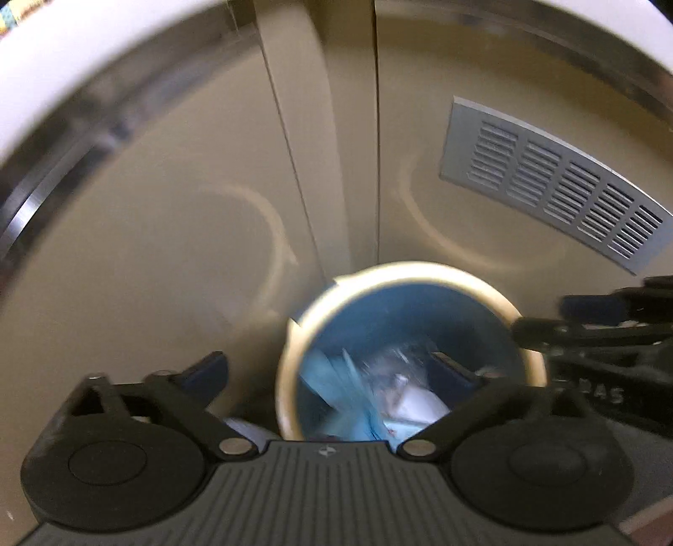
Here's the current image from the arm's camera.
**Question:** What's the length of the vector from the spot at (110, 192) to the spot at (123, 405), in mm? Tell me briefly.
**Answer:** Around 113 mm, point to point.

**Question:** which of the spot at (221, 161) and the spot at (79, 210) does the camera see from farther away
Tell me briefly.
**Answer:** Probably the spot at (221, 161).

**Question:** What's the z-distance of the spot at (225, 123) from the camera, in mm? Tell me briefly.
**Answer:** Close to 177 mm.

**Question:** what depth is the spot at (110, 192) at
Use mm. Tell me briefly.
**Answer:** 127 mm, roughly.

